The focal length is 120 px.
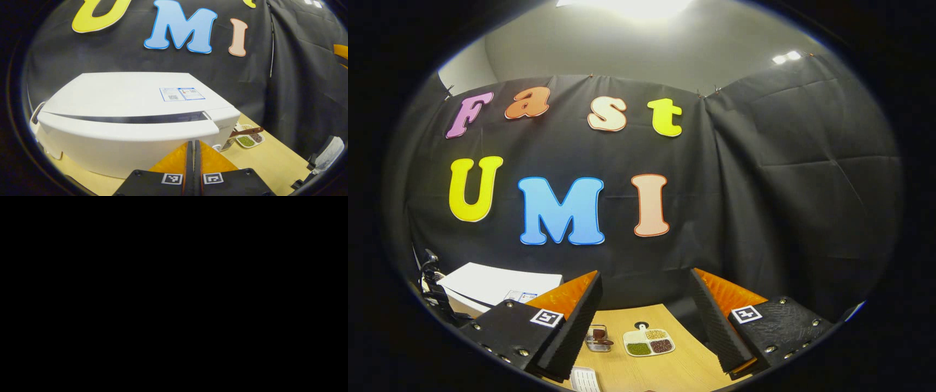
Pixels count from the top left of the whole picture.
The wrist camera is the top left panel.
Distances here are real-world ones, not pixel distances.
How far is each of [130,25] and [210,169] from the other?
1.882 ft

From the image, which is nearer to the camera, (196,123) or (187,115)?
(196,123)

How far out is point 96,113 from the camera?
16.0 cm

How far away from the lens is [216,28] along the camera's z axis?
1.645 ft

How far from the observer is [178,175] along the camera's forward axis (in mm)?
69

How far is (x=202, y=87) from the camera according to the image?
30.5 cm

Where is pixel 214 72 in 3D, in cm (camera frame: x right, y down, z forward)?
(23.1, -16.8, 62.4)

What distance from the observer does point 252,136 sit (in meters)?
0.440

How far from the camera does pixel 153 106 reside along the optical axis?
0.659 ft

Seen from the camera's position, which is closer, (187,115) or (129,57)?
(187,115)

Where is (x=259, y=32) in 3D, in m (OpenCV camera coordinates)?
(0.649, -0.590, 0.566)

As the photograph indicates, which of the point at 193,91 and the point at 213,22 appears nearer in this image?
the point at 193,91

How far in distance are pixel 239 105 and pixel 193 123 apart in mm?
749

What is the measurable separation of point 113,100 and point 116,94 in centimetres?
2.6

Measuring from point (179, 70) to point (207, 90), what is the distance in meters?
0.313

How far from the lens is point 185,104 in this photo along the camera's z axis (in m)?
0.217

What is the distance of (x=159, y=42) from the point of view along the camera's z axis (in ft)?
1.551
